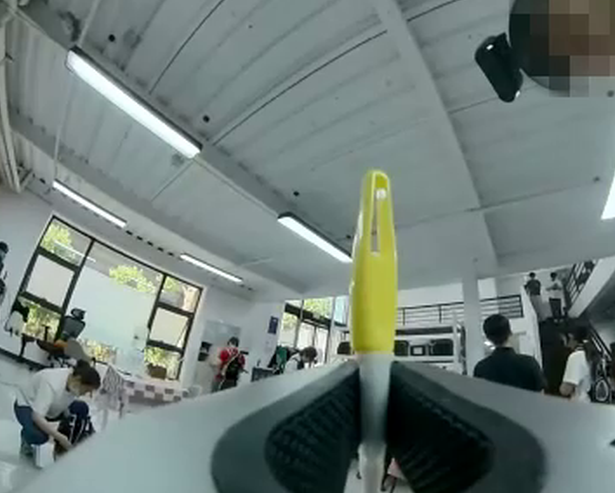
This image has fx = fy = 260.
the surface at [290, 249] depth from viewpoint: 4.1 m
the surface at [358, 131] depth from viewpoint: 1.9 m
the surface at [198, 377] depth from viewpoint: 5.5 m
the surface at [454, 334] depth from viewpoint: 2.9 m
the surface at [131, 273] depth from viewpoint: 5.0 m
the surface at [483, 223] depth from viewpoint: 2.3 m
